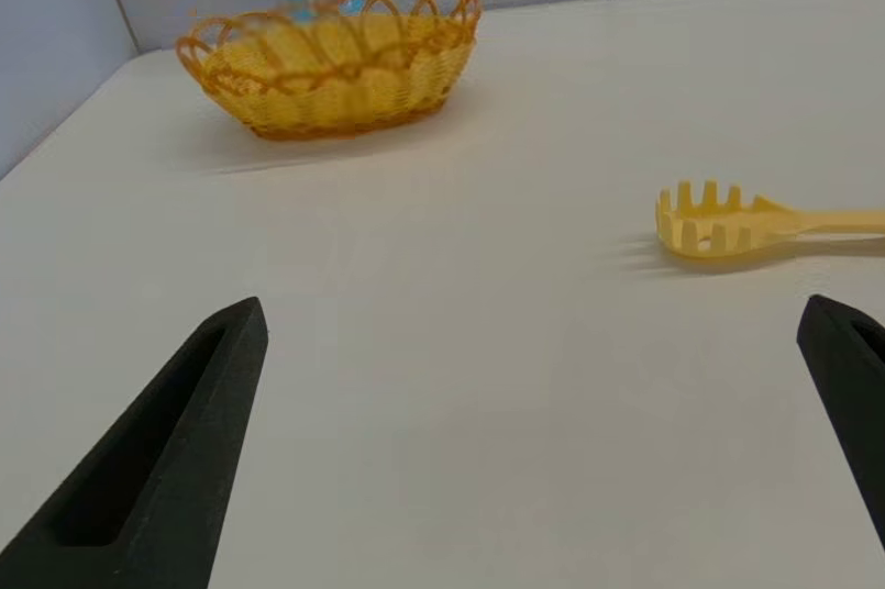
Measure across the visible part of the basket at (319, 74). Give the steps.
Real size ≈ 15.9 cm
Edges: (203, 91), (474, 41)
Size in pixels = √((474 - 203)² + (91 - 41)²) = 276 px
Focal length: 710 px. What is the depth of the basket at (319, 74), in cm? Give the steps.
Distance from the camera = focal length · real size / size in pixels = 710 · 15.9 / 276 = 40.9 cm
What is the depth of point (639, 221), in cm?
32.1
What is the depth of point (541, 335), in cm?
27.0
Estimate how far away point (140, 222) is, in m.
0.375
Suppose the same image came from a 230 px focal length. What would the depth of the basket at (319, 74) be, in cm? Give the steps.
Distance from the camera = focal length · real size / size in pixels = 230 · 15.9 / 276 = 13.2 cm
